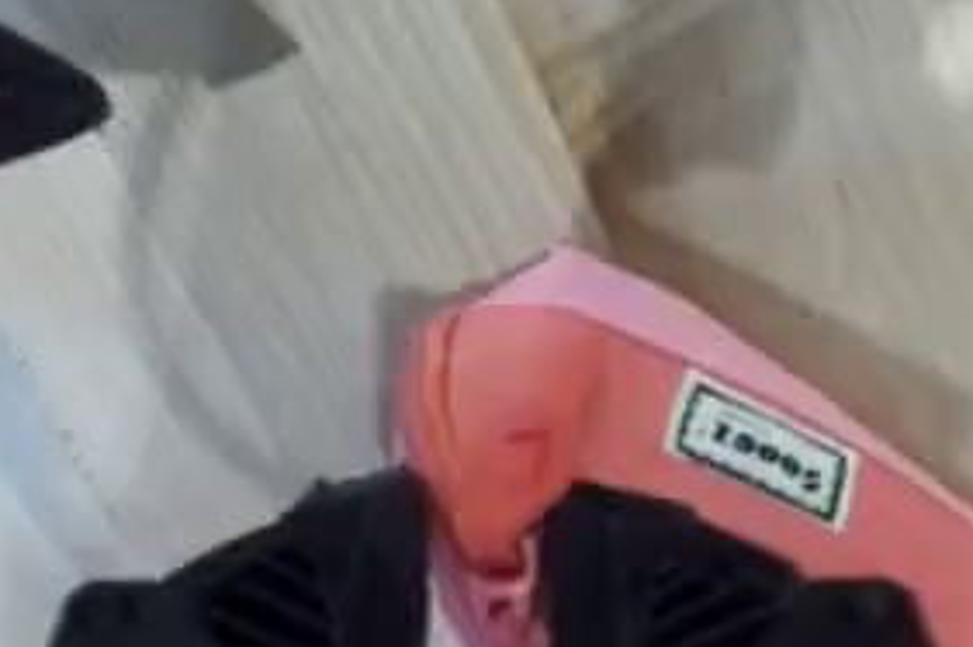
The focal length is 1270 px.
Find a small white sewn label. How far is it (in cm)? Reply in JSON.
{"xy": [732, 437], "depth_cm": 21.8}
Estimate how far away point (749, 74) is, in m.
0.252
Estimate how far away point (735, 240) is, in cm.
26.5
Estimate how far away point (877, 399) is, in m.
0.273
